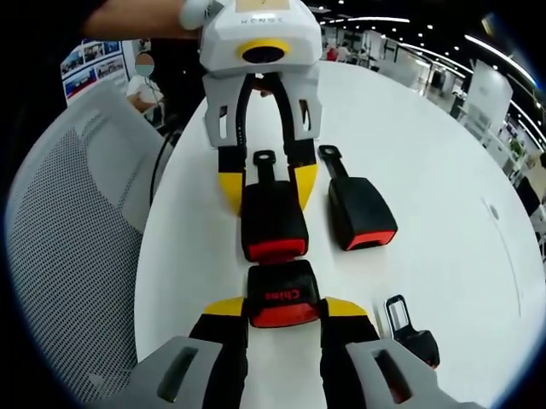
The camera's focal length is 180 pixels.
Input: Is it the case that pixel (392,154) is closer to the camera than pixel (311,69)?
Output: No.
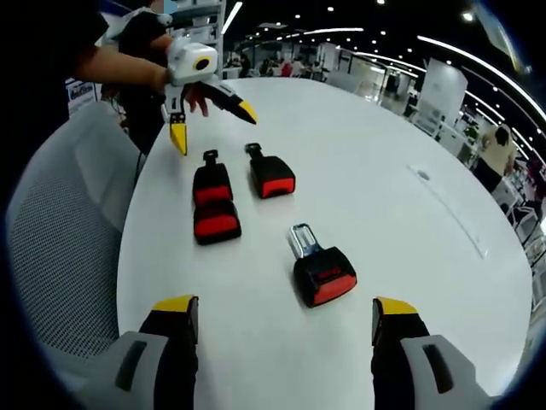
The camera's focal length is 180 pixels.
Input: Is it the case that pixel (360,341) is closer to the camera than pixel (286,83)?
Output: Yes.
